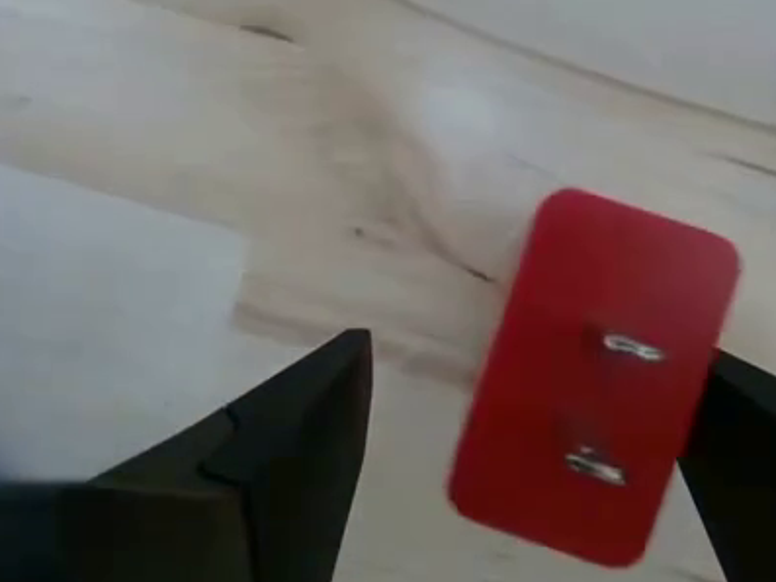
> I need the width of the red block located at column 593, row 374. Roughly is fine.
3 cm
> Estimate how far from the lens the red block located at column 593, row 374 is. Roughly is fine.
8 cm
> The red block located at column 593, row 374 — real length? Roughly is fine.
5 cm
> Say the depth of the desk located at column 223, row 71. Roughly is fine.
14 cm
